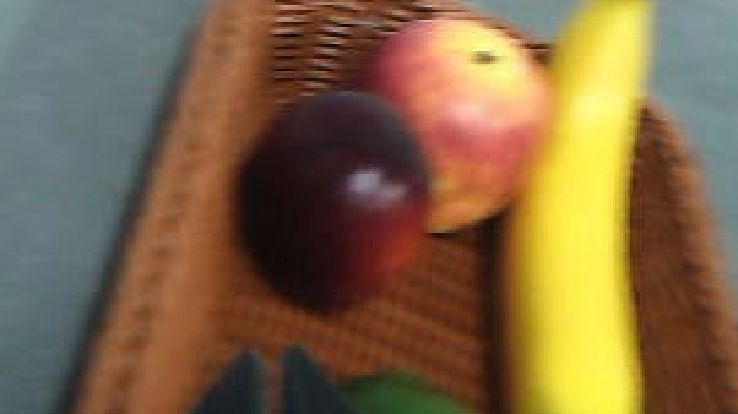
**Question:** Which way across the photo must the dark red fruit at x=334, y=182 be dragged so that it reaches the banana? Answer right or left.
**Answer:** right

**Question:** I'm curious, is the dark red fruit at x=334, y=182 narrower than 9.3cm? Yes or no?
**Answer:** yes

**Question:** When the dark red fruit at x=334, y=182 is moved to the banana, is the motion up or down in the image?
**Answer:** down

